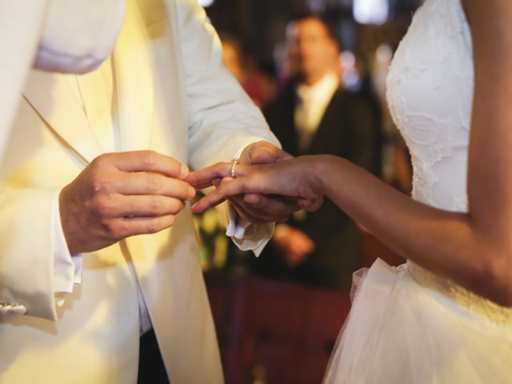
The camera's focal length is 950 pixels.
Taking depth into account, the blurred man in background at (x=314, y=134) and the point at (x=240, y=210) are 1.42 m apart.
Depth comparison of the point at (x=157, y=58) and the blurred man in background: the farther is the blurred man in background.
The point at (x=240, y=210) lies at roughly 1.47 m from the camera.
